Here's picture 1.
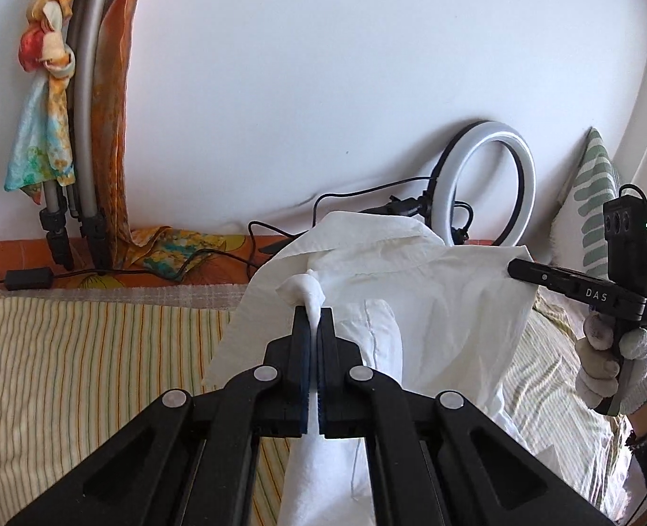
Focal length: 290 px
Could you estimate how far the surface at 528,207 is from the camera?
42.2 centimeters

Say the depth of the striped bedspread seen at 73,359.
16.0 centimeters

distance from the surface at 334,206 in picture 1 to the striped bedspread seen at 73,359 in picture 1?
32.2 centimeters

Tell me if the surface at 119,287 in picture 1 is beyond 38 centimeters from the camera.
no

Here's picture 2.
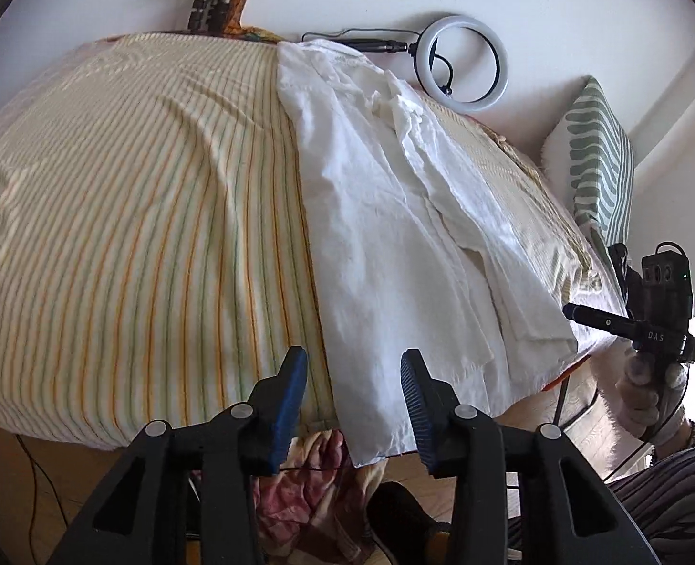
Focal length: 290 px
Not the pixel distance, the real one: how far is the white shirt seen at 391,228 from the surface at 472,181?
17.9 centimeters

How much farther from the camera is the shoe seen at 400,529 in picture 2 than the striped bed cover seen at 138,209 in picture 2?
18.6 centimeters

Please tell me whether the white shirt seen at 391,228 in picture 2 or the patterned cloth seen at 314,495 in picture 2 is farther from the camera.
the patterned cloth

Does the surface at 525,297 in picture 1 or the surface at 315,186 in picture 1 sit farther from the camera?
the surface at 315,186 in picture 1

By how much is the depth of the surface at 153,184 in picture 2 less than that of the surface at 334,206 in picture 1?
20.1 centimeters

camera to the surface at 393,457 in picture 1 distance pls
5.2 centimeters

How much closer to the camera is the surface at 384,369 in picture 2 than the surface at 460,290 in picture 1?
6.5 centimeters

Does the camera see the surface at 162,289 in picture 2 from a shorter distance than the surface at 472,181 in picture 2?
yes

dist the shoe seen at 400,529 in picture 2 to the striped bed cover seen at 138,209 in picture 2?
49.9 centimeters

